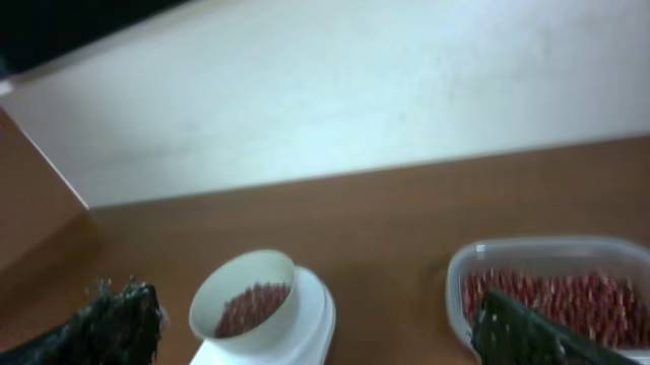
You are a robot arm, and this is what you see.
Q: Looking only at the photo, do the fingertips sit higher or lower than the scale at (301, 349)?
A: higher
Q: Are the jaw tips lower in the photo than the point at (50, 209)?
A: yes
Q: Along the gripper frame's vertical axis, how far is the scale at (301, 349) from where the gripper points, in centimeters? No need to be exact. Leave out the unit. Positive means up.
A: -22
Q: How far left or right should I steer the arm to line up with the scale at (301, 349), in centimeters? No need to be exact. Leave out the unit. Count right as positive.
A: -2
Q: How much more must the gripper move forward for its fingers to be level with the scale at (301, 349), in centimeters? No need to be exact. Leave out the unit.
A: 16
